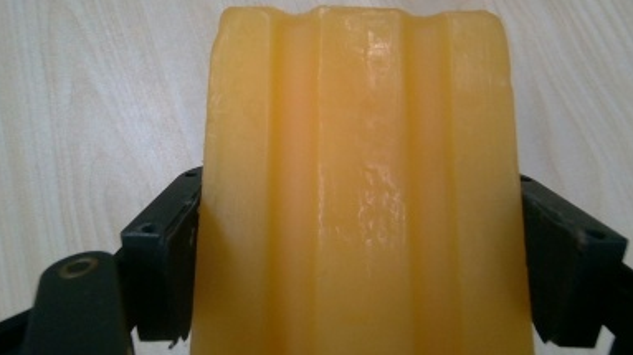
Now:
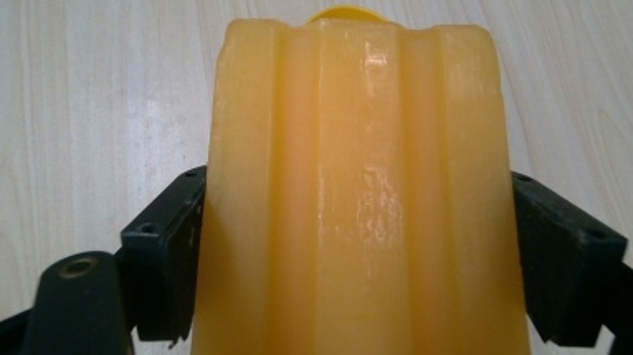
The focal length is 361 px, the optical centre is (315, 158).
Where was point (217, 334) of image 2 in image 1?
moved
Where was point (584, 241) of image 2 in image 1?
on the gripper
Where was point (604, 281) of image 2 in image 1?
on the gripper
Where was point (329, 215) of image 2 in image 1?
moved
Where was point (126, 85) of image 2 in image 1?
out of view
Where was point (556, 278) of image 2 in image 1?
on the gripper
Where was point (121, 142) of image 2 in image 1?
out of view
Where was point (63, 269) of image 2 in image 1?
on the gripper
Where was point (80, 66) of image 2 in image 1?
out of view
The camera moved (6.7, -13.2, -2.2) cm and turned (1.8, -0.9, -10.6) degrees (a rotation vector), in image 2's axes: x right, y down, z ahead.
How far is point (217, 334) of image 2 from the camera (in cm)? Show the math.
In image 1: it moved, so can't triangulate
Depth by eye ≈ 7.2 cm
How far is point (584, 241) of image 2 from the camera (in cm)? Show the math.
In image 1: it moves with the camera, so can't triangulate
Depth by eye ≈ 6.1 cm
